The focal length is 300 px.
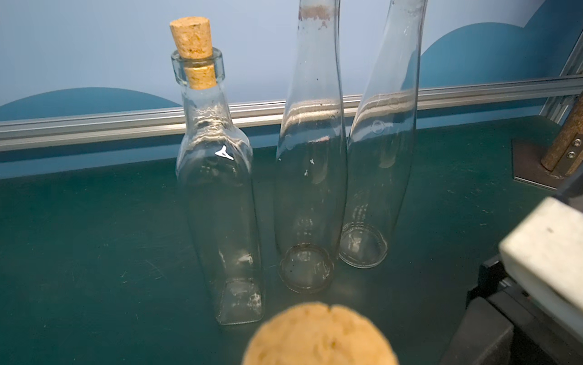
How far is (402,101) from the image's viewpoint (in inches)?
10.07

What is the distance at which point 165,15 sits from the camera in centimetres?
44.2

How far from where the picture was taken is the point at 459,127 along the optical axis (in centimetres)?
63.2

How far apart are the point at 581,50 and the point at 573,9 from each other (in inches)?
3.81

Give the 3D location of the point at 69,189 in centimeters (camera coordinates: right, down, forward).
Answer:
(-32.9, 0.9, 48.1)

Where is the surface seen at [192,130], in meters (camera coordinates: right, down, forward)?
(-0.065, -0.032, 0.208)

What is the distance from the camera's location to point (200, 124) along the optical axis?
20.5 cm

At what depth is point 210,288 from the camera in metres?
0.288

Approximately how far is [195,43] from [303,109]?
86 mm

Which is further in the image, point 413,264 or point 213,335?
point 413,264

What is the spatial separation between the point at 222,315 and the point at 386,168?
21.3 cm

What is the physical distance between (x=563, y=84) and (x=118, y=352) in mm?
891

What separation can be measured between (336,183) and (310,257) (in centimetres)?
8.8

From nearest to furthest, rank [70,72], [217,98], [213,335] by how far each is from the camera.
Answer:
[217,98] → [213,335] → [70,72]

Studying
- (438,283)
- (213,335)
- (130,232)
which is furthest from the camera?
(130,232)

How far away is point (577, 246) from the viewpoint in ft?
0.223

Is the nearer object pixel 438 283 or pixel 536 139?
pixel 438 283

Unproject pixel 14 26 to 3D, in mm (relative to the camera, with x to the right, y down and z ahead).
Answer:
(-352, -188, 415)

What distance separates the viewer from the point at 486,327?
132 millimetres

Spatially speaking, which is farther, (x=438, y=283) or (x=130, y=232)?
(x=130, y=232)

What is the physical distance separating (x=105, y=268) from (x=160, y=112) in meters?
0.226

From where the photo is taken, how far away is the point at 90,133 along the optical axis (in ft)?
1.530

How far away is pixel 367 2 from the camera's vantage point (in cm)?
48.8
